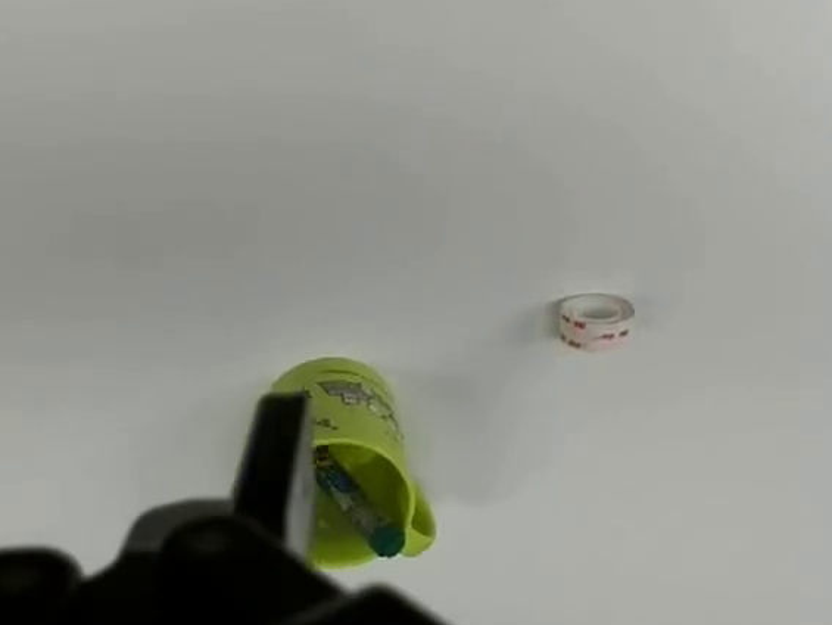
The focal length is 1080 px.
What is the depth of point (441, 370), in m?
0.667
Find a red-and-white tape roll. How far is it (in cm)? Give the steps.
Pixel: (592, 316)
Opposite edges: (558, 322), (632, 322)
Size in the image = 632 − 558 = 74 px
True size ≈ 4.2 cm
Distance = focal length × true size / size in the image = 1080 × 4.2 / 74 = 61.3 cm
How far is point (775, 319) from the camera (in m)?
0.675
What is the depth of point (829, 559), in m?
0.765
